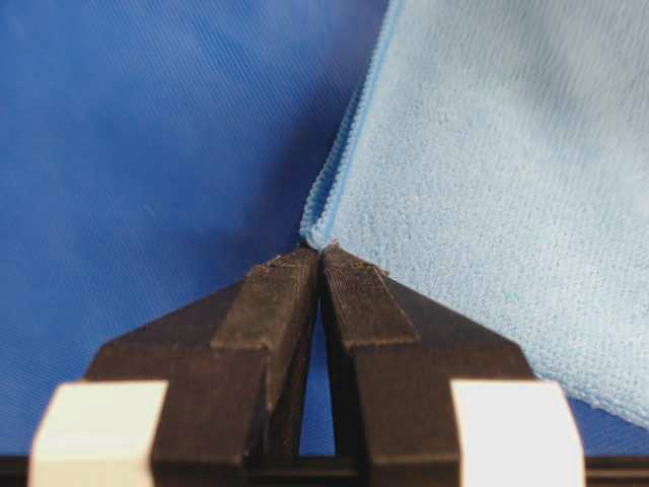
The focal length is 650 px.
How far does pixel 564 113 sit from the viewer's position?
0.182 metres

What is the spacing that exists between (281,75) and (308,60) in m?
0.010

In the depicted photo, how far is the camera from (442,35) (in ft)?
0.625

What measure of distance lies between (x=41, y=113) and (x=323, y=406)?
132 millimetres

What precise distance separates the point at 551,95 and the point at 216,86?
0.102 m

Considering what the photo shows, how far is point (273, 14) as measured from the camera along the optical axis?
0.705 ft

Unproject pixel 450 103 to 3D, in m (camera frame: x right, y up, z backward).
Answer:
(0.040, 0.039, -0.185)

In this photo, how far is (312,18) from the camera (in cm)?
21.3

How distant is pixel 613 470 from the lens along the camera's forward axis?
83 mm

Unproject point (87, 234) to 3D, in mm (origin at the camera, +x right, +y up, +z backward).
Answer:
(-68, 1, -195)

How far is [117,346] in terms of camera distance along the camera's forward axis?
9.7cm

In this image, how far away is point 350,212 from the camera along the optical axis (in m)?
0.178

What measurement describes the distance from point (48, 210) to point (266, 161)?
69 millimetres

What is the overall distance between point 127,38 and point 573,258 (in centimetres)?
15.8

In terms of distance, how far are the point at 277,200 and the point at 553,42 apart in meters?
0.091

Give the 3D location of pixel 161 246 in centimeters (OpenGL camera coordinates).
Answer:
(-4.5, -0.2, -19.1)

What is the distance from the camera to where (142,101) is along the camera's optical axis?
0.209 metres

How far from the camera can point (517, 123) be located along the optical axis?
183 mm
